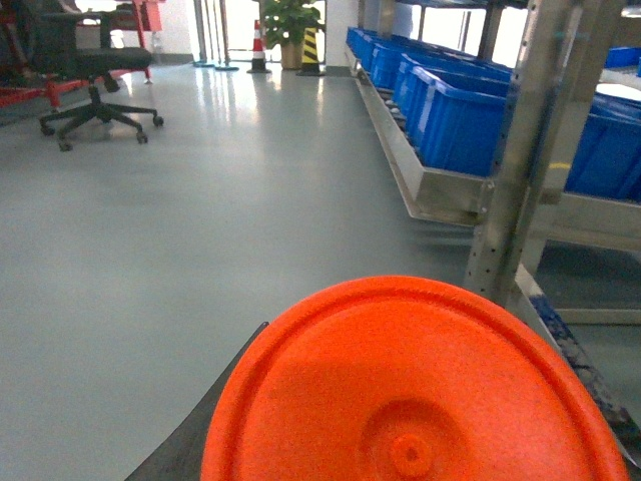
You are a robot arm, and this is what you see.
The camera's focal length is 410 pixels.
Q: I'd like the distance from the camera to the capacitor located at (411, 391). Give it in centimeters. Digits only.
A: 8
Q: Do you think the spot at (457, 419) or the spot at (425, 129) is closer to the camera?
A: spot at (457, 419)
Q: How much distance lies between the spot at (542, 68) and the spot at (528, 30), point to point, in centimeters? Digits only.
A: 6
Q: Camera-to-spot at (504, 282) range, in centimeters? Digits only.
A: 84
